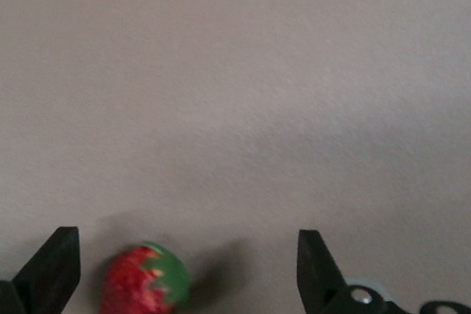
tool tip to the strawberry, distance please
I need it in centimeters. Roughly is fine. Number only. 2
